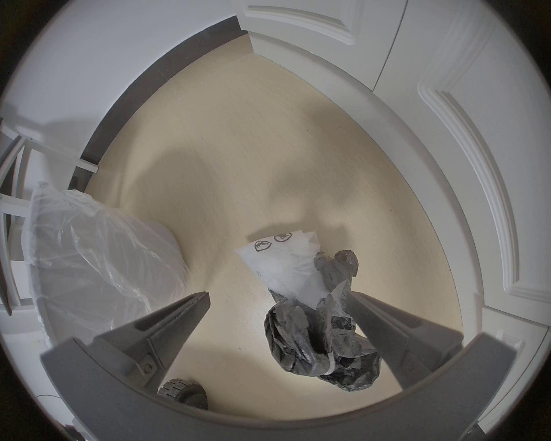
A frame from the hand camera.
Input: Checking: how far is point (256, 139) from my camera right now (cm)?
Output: 25.5cm, roughly.
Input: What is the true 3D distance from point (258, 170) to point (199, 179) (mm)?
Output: Best guess: 119mm.
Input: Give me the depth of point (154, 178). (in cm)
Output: 28.4cm.
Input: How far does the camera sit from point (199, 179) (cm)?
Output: About 26.3cm from the camera.
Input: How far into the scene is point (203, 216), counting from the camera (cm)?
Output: It's 25.4cm away.
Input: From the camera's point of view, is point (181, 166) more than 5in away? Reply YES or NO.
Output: YES.
